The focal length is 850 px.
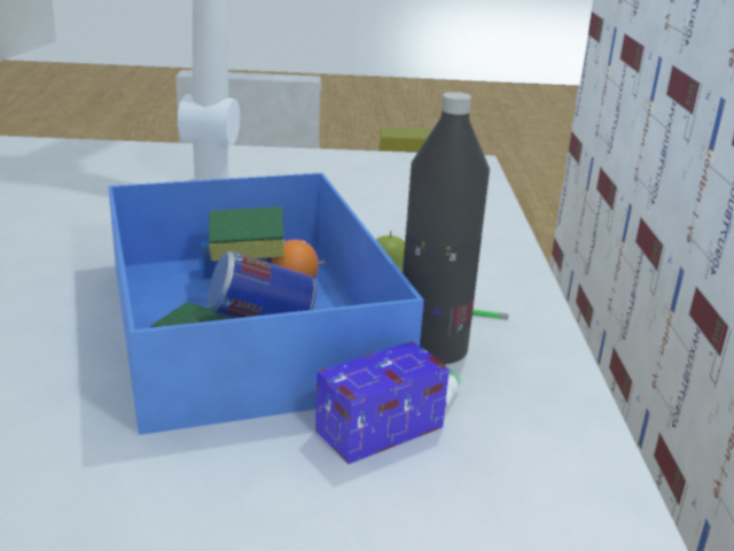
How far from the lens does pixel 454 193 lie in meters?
0.914

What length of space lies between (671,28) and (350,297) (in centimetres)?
60.2

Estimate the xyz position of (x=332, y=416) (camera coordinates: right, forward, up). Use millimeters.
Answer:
(-35, 844, -139)

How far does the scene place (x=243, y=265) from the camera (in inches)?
37.96

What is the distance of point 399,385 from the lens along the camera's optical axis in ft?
2.740

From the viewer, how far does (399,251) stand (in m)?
1.183

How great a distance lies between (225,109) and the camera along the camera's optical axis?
4.333 ft

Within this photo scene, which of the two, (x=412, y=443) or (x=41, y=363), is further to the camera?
(x=41, y=363)

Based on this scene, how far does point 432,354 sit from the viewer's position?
3.292 feet

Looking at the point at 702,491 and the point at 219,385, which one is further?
the point at 702,491

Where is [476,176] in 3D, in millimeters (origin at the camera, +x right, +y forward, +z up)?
(117, 914, 106)

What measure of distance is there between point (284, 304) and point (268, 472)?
0.721 ft

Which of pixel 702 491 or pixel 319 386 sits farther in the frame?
pixel 702 491

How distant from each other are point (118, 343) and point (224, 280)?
0.549ft

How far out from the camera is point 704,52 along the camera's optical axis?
110.9cm

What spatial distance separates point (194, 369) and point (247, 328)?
0.066 metres

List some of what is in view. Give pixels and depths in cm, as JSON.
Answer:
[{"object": "can", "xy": [257, 288], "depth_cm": 96.3}, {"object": "bottle", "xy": [446, 229], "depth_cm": 93.2}, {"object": "sponge", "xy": [247, 232], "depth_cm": 109.6}, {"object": "box", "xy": [381, 401], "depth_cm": 82.8}]

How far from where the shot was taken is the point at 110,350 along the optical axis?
39.45 inches
